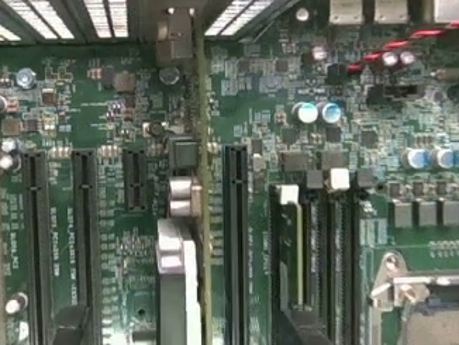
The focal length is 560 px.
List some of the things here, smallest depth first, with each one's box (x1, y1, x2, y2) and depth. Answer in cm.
- silver cylindrical capacitor: [291, 101, 320, 125], 22.4 cm
- silver cylindrical capacitor: [431, 146, 458, 170], 22.6 cm
- black RAM slot: [122, 149, 148, 213], 22.6 cm
- silver cylindrical capacitor: [401, 148, 429, 170], 22.7 cm

